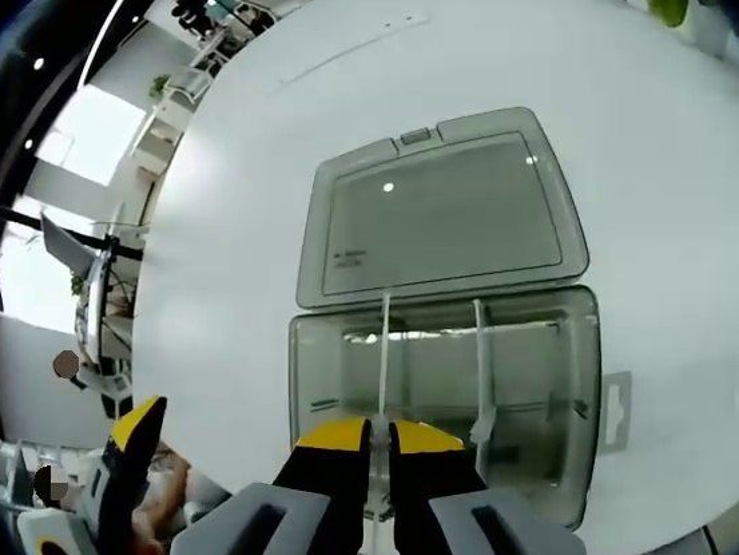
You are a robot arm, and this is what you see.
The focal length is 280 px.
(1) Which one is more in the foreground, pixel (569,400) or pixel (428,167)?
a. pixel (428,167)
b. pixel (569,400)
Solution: b
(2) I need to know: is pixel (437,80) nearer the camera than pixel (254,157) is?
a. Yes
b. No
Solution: a
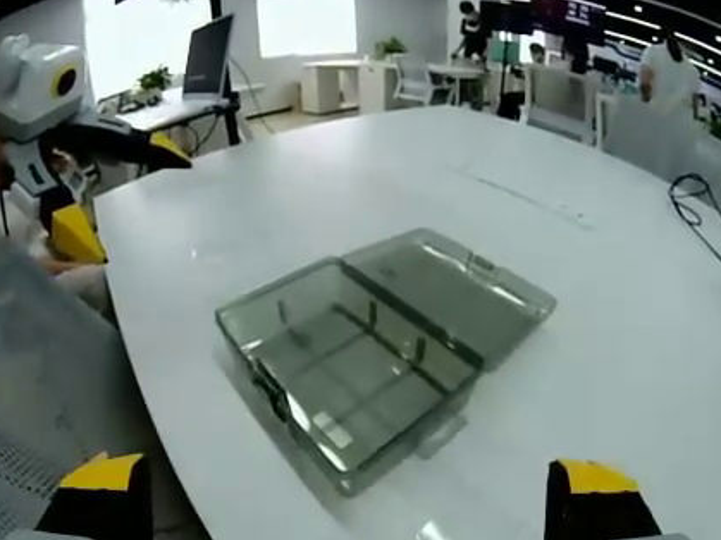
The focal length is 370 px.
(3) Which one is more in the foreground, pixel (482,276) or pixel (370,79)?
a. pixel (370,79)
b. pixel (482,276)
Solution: b
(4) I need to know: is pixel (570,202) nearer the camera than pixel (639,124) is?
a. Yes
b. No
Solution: a
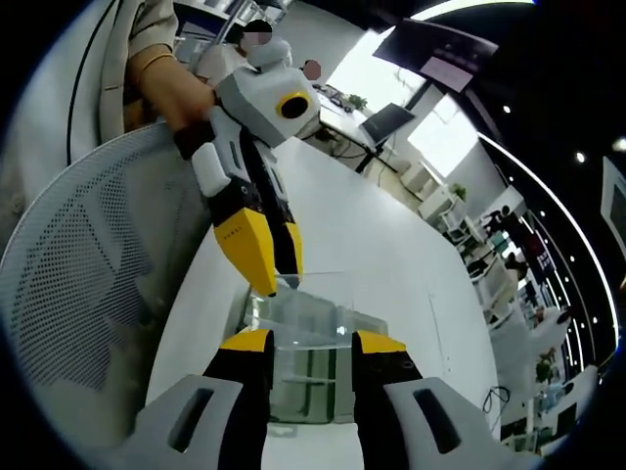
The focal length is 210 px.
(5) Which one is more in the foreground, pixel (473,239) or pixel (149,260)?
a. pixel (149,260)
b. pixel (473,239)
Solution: a
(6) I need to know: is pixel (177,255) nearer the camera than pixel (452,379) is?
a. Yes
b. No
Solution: a
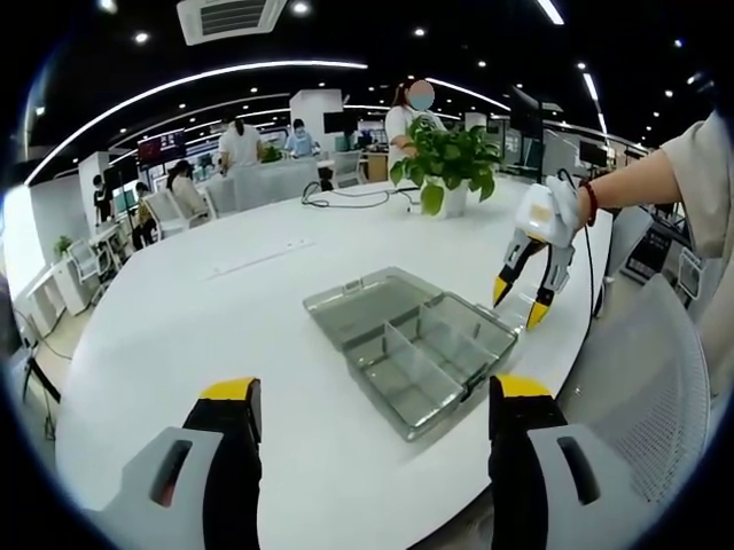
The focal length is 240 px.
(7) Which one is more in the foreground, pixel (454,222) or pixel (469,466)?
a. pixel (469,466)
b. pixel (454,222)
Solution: a
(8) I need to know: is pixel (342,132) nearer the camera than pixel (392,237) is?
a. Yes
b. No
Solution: b
